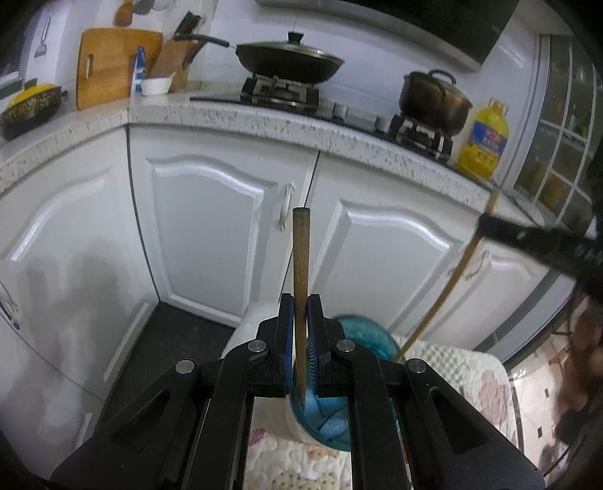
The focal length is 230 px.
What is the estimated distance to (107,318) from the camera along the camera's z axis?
45.7cm

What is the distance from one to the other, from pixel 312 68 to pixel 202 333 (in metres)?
0.907

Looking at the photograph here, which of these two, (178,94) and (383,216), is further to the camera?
(178,94)

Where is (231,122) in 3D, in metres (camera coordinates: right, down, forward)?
(-0.114, -0.212, 0.346)

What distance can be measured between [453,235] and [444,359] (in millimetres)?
271

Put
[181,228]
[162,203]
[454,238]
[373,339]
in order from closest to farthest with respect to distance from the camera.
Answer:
[373,339] < [454,238] < [162,203] < [181,228]

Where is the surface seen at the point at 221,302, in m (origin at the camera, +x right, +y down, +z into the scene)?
(-0.247, 0.178, 0.701)

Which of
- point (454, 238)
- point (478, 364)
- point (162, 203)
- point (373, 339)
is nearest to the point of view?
point (373, 339)

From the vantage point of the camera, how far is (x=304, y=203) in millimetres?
455

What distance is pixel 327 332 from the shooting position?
90 millimetres

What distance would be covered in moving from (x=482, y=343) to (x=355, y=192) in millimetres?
932

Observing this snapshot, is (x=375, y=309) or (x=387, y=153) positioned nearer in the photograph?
(x=387, y=153)

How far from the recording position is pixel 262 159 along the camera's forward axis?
0.403m

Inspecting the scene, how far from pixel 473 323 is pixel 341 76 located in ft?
3.421

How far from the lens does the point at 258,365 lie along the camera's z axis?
0.242 feet

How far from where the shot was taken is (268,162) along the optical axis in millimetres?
406

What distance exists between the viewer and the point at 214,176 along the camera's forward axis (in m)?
0.437

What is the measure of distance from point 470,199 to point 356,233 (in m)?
0.255

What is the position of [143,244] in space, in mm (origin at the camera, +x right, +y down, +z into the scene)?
(-472, -6, 596)

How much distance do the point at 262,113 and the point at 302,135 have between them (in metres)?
0.078

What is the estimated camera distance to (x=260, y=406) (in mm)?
233

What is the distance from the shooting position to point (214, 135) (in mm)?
381

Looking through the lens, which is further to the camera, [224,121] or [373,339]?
[224,121]
